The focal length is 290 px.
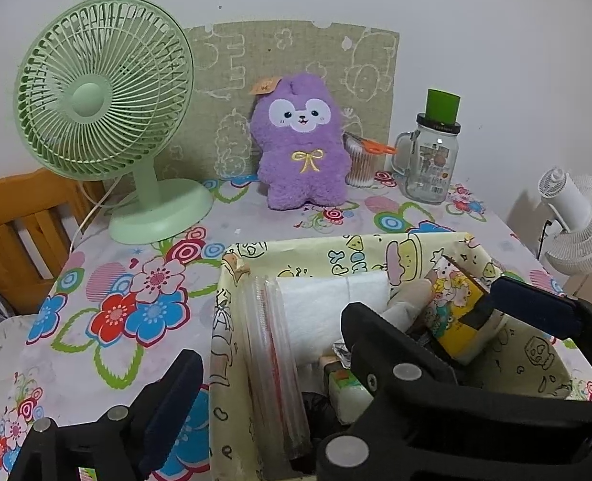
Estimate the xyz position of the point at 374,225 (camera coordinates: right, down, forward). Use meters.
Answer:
(0.109, -0.022, 0.400)

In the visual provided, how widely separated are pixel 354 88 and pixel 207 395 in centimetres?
51.0

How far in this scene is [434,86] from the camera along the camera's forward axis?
0.477 meters

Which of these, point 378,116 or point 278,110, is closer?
point 278,110

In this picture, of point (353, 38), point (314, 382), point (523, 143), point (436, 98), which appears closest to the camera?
point (314, 382)

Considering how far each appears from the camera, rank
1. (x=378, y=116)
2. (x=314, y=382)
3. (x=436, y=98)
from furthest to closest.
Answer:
1. (x=378, y=116)
2. (x=436, y=98)
3. (x=314, y=382)

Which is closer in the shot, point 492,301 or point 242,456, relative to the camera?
point 242,456

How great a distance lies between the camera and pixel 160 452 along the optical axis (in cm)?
6.3

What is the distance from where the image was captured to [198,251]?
355mm

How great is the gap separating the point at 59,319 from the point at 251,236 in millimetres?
270

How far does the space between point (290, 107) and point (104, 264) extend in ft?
1.119

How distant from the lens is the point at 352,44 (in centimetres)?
42.3

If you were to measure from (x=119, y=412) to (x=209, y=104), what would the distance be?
492 mm

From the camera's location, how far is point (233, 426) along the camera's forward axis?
0.105 metres

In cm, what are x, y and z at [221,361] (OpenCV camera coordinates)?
(-3.5, 5.5, 12.5)

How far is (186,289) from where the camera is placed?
301 millimetres

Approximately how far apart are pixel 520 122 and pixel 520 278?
476 millimetres

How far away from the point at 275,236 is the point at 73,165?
0.885ft

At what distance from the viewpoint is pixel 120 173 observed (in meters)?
0.299

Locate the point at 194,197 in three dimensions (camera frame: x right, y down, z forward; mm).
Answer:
(-155, -69, 431)

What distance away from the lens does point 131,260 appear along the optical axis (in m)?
0.340

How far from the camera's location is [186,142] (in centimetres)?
48.5

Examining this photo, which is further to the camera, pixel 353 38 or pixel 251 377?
pixel 353 38
